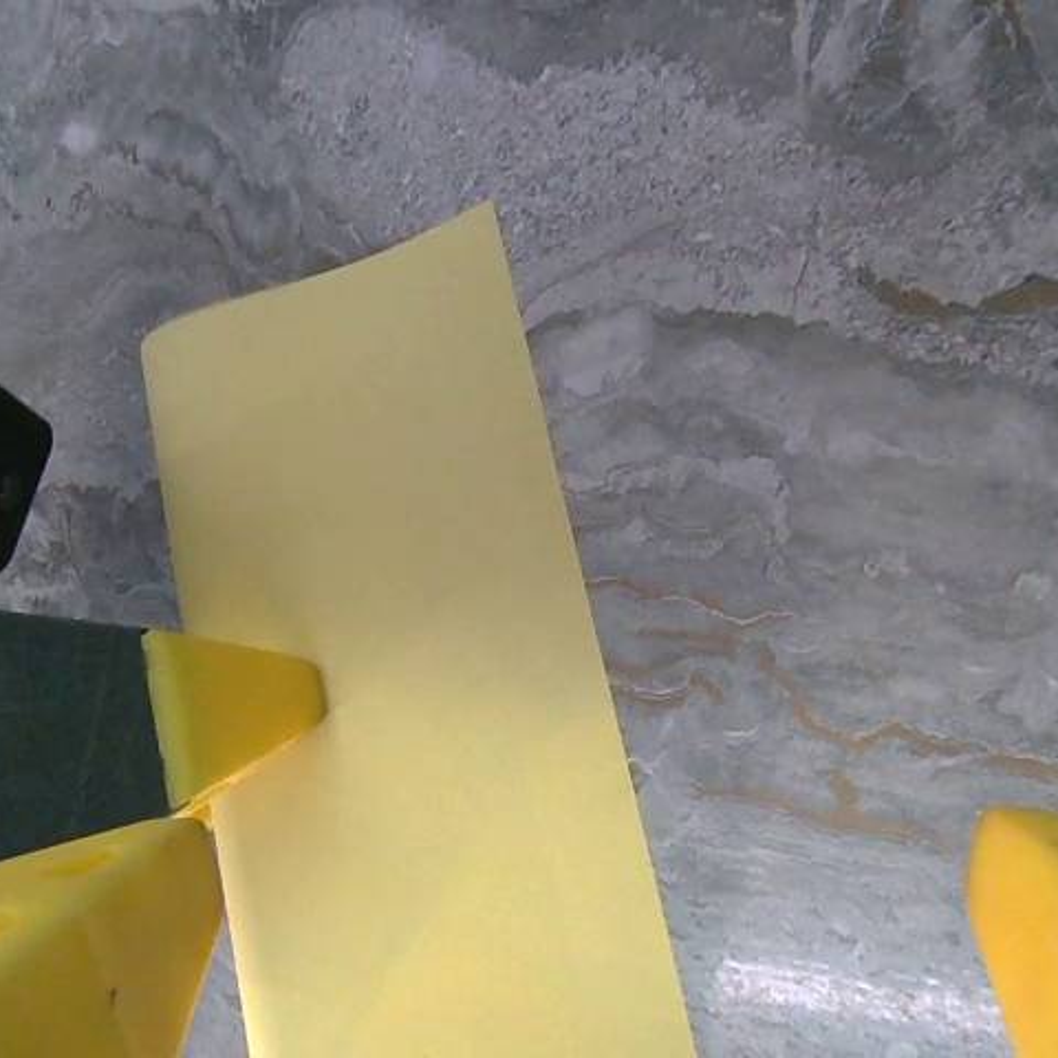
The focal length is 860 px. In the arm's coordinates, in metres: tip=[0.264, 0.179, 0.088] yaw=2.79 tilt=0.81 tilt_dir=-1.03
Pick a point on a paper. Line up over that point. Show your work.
Paper: pixel (441, 893)
Where the gripper would land: (857, 739)
Offset right in the picture ≈ -0.092 m
Offset up in the picture ≈ -0.043 m
Picture right, in the arm's axes = (cos(yaw), sin(yaw)) = (cos(2.79), sin(2.79)) = (-0.939, 0.344)
Picture up, in the arm's axes = (-sin(yaw), cos(yaw)) = (-0.344, -0.939)
Move = offset right × picture right + offset up × picture up = -0.092 × (-0.939, 0.344) + (-0.043) × (-0.344, -0.939) = (0.101, 0.009) m
Target = tip + move = (0.264, 0.179) + (0.101, 0.009) = (0.365, 0.188) m
Distance to move = √(0.101² + 0.009²) = 0.101 m
Already lined up (within 0.02 m)? 0.101 ≥ 0.02, so no
